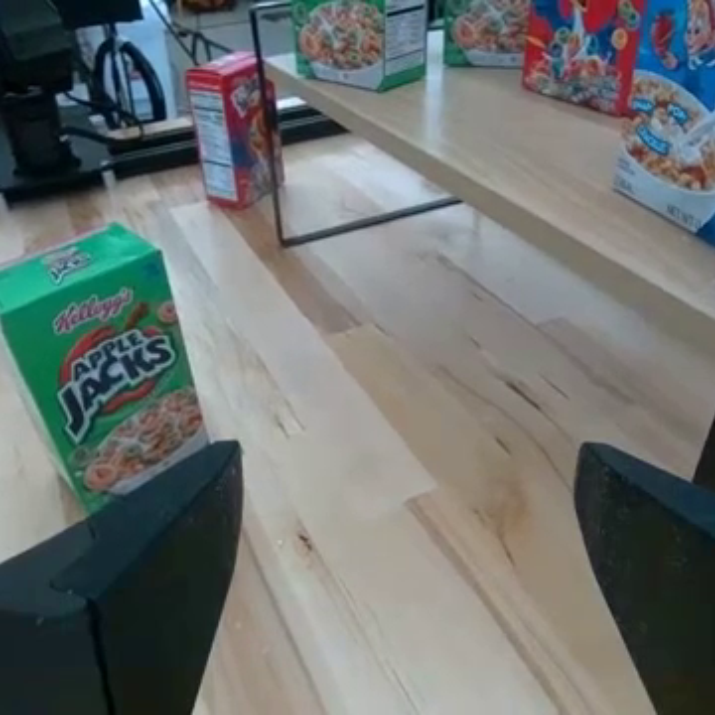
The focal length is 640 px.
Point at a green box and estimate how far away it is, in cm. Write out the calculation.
Position in the image: (96, 358)
Opposite edges: (30, 394), (177, 320)
Size in the image = √((177 − 30)² + (394 − 320)²) = 165 px
Physical size ≈ 7.1 cm
Depth = focal length × physical size / size in the image = 640 × 7.1 / 165 = 27.5 cm
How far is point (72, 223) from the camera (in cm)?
60.3
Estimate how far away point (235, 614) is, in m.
0.274
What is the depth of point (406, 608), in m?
0.272
